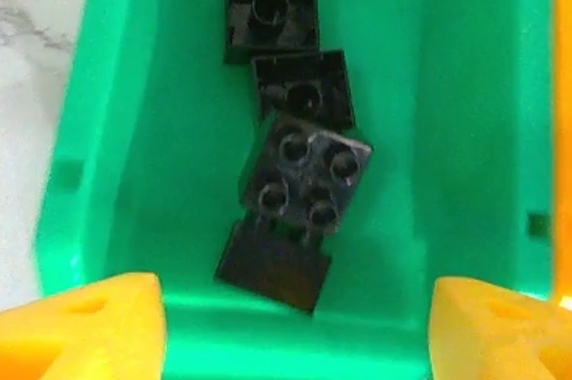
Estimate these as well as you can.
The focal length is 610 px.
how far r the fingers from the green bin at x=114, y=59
About 0.077m

